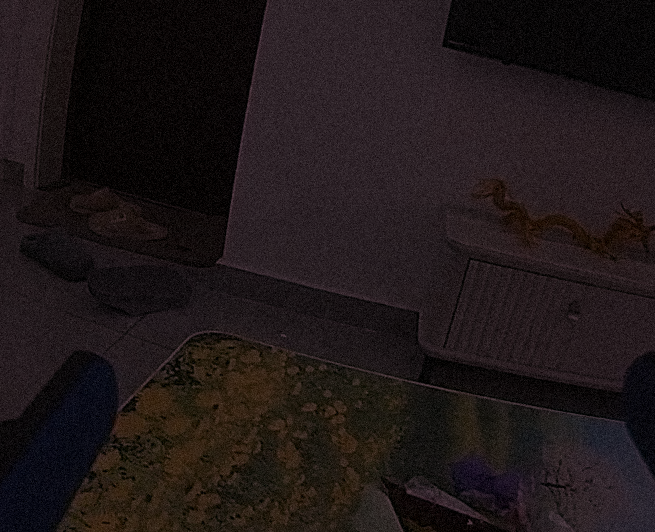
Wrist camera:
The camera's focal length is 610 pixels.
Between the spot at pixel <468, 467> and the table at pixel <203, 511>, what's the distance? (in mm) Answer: 205mm
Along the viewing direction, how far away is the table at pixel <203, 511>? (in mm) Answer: 397mm
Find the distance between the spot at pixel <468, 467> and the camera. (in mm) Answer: 454mm
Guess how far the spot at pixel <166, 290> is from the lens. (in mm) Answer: 1613mm
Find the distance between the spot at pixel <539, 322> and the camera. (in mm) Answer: 1350mm
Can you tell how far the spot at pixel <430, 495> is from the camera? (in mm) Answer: 396mm
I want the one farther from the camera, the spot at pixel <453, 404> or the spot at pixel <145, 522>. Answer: The spot at pixel <453, 404>
